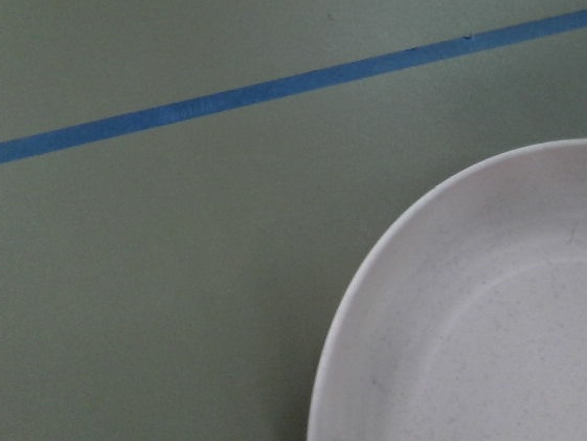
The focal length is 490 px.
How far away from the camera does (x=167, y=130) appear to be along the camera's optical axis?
214 mm

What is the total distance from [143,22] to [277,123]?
8.3cm

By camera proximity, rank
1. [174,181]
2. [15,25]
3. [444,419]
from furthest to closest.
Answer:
[15,25], [174,181], [444,419]

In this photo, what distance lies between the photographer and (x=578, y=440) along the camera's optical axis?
17.5 centimetres

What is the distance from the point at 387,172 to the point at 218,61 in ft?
0.308

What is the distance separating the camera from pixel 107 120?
21.3 cm

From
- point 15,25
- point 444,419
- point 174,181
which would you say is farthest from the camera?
point 15,25

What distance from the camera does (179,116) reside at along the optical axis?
216 millimetres

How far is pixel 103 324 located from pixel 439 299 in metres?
0.129

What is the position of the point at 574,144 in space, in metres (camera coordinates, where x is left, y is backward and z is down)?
(-0.107, -0.184, -0.029)

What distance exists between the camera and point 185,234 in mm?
198

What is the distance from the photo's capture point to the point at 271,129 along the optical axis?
0.708ft

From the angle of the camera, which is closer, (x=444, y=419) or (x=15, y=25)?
(x=444, y=419)

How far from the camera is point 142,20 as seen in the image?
232 millimetres

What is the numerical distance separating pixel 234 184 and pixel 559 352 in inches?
5.66

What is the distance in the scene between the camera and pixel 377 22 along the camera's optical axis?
0.238m

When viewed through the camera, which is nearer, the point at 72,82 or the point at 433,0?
the point at 72,82

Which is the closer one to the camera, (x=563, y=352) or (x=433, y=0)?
(x=563, y=352)

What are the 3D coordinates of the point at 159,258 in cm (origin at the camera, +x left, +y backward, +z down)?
(5.3, -19.4, 1.5)

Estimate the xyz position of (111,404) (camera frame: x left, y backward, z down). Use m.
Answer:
(0.066, -0.175, 0.067)

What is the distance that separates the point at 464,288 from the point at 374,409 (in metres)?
0.058

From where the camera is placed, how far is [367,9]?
241 millimetres

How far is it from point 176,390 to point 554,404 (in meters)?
0.139
